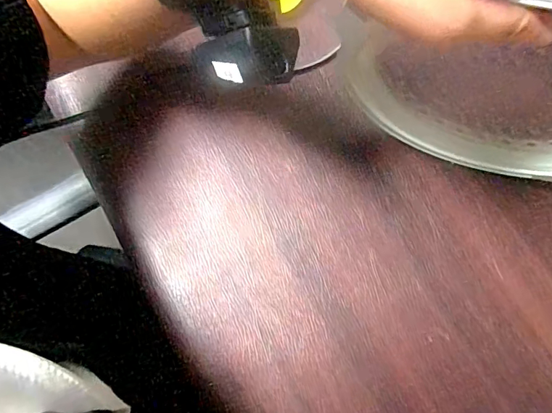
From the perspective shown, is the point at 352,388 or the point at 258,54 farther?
the point at 352,388

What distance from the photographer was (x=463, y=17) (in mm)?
169

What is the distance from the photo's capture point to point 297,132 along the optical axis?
38.5cm

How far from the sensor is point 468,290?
0.340 meters

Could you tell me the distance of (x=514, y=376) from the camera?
0.321m

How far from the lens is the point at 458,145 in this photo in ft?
1.157

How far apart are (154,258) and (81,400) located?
6.11 inches

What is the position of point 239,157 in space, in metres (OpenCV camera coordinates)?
(-0.030, -0.042, 0.383)

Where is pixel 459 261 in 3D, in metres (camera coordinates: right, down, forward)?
(0.146, 0.044, 0.346)

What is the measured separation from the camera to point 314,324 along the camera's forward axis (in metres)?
0.341

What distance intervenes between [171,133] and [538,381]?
348 mm

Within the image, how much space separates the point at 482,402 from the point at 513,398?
0.075 ft

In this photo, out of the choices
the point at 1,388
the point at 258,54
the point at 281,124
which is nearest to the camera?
the point at 1,388

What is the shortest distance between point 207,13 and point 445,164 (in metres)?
0.236

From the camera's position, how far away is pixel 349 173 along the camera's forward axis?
37.5 cm

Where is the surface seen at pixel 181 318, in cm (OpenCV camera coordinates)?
(-7.1, 8.5, 34.5)

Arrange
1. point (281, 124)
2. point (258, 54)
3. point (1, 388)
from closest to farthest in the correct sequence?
point (1, 388), point (258, 54), point (281, 124)

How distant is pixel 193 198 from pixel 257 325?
0.380ft

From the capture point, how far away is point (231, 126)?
388 millimetres

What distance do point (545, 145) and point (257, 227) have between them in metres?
0.224

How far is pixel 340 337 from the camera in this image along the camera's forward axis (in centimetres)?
33.8

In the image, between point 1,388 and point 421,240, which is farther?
point 421,240

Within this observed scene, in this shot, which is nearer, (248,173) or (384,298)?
(384,298)
